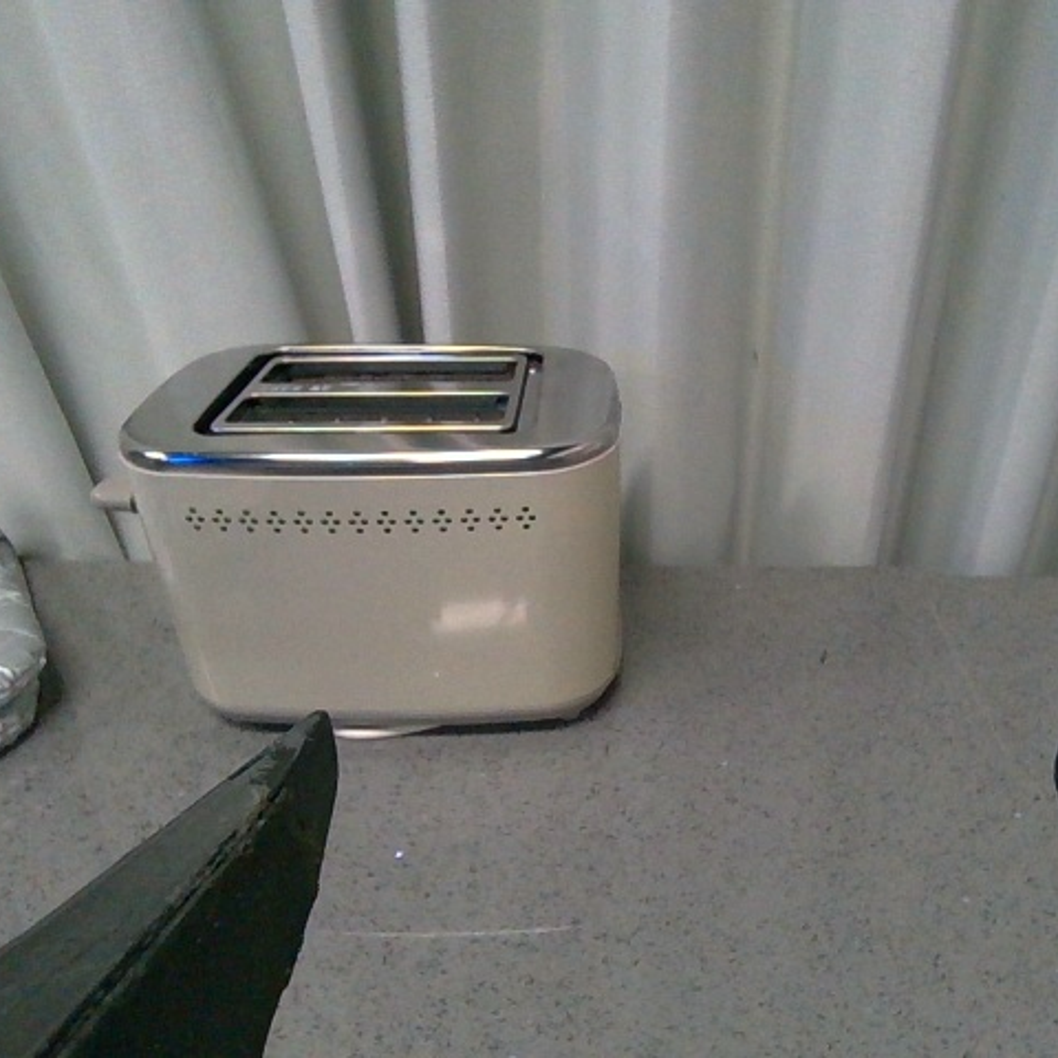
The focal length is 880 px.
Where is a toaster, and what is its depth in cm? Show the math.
Pixel: (397, 549)
Edge pixels: (148, 540), (618, 540)
Span in pixels = 618 - 148 = 470 px
True span ≈ 23.4 cm
Distance = focal length · true span / span in pixels = 880 · 23.4 / 470 = 43.8 cm
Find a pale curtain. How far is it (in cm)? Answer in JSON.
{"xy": [893, 267], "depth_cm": 54.7}
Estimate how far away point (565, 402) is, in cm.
45.7
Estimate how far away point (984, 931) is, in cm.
39.3
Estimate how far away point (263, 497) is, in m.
0.41
